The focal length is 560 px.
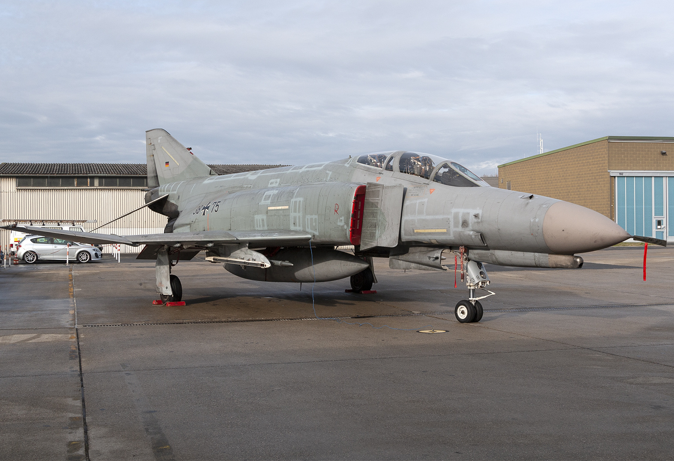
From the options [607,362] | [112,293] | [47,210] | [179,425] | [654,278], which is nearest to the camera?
[179,425]

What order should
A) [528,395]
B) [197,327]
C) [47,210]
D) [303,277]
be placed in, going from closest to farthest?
[528,395] → [197,327] → [303,277] → [47,210]

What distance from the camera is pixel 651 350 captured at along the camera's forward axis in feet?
23.6

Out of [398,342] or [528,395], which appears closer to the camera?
[528,395]

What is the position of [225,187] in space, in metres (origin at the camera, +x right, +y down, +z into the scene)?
(-2.75, -1.05, 13.83)

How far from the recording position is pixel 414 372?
6060 millimetres

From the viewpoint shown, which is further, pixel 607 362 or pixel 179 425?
pixel 607 362

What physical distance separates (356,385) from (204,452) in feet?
6.84

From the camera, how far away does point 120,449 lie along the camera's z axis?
3764 millimetres

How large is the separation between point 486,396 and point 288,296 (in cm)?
901

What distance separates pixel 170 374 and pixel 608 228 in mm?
6008

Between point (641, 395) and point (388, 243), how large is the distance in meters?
5.30

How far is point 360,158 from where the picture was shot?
11118mm

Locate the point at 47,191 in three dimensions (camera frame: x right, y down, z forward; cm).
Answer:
(-2137, -288, 4125)

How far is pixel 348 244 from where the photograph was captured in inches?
403

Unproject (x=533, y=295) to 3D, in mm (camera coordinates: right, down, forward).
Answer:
(4800, 1589, 13775)

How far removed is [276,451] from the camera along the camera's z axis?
3719mm

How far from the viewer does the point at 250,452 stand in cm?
371

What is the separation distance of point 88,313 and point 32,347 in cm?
347

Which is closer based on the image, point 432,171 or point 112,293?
point 432,171

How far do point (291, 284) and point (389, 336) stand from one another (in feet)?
29.6

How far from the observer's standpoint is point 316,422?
4.35m

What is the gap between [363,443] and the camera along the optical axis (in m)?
3.88
